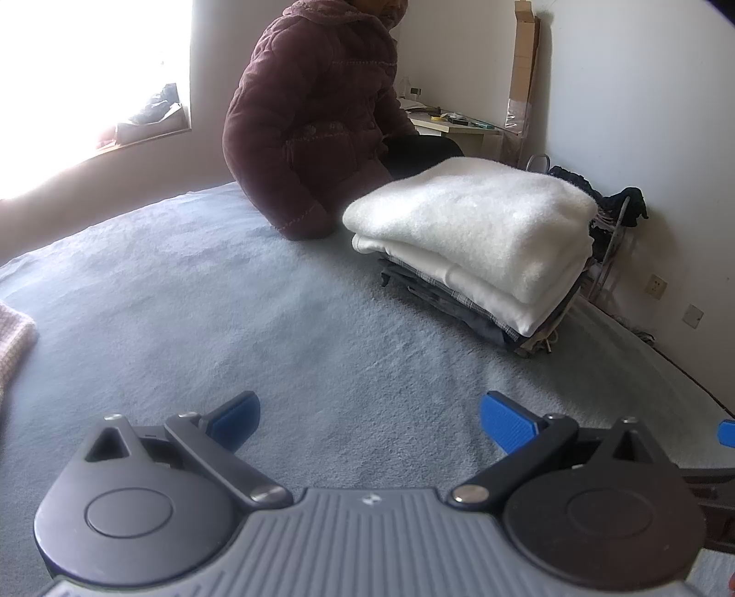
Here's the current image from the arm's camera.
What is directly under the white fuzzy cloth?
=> Other folded fabrics
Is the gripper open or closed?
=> Open
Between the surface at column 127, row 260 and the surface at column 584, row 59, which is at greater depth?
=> surface at column 584, row 59
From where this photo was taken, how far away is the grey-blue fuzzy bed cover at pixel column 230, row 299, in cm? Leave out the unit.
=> 58.7
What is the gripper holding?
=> The gripper isn't holding anything.
